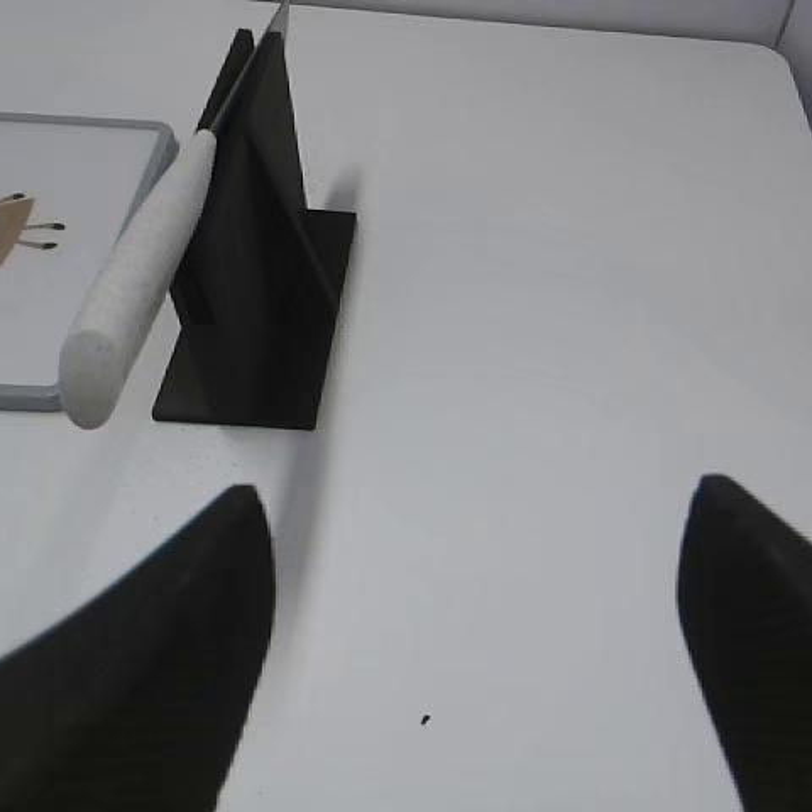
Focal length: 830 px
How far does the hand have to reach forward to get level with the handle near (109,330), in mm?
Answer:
133 mm
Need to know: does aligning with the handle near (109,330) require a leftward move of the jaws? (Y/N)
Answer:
Y
